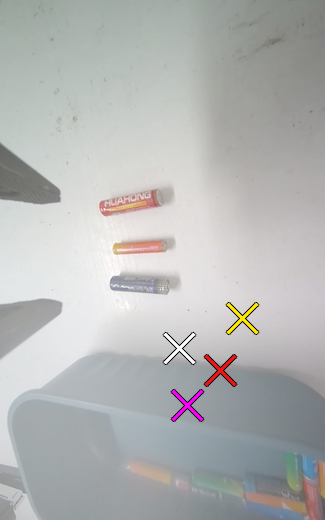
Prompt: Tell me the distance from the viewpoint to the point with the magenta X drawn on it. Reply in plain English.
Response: The point with the magenta X drawn on it lies at roughly 12.7cm from the camera.

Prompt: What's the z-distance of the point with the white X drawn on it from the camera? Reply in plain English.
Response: Relative to the camera, the point with the white X drawn on it sits at a depth of 18.2cm.

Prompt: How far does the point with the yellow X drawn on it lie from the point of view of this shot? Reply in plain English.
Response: From where the picture was taken, the point with the yellow X drawn on it is about 15.8cm away.

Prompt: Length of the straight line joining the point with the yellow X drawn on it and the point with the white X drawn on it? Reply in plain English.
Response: As the crow flies, the point with the yellow X drawn on it to the point with the white X drawn on it is 6.0cm.

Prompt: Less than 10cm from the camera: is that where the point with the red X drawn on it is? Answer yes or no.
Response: no

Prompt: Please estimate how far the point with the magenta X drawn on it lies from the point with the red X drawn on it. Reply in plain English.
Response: Going straight from the point with the magenta X drawn on it to the point with the red X drawn on it covers 4.7cm.

